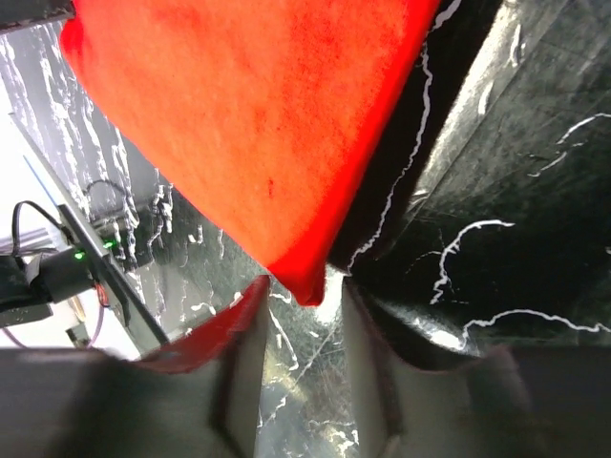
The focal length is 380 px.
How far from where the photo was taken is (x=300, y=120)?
0.12m

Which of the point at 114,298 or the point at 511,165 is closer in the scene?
the point at 511,165

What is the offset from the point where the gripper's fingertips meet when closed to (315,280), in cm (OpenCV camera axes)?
(0.4, -0.1, -0.5)

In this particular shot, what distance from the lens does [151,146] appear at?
207 millimetres

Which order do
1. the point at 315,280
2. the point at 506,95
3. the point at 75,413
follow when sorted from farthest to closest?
the point at 315,280
the point at 506,95
the point at 75,413

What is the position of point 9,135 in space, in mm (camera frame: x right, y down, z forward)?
(-514, -166, 632)

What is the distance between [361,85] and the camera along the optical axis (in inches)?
4.03

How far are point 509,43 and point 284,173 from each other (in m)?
0.08

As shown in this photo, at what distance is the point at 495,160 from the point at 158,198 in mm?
231

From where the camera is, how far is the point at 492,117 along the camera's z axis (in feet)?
0.29

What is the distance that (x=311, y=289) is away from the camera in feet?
0.48

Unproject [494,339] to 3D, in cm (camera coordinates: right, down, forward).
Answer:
(5.6, 3.2, 11.3)

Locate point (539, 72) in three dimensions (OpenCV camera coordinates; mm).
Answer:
(50, -35, 80)

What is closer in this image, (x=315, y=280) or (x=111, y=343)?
(x=315, y=280)

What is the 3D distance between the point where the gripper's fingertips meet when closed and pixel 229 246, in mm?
80

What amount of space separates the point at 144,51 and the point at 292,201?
113mm

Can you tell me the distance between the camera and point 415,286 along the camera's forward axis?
127 millimetres

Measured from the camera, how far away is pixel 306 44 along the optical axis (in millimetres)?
110

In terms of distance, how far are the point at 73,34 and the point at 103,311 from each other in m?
0.48

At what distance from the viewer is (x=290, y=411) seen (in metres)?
0.24

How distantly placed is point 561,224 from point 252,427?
0.08 metres

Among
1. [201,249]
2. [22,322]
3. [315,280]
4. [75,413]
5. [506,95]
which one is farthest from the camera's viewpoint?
[22,322]

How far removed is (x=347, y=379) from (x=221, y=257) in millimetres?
153

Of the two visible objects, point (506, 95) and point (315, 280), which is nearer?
point (506, 95)

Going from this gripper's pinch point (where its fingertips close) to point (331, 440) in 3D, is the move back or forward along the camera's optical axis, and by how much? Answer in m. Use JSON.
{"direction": "forward", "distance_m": 0.066}

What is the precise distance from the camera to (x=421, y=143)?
10.6 cm

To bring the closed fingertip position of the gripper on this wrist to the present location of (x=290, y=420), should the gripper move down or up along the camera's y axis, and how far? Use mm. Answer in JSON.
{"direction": "down", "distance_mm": 105}
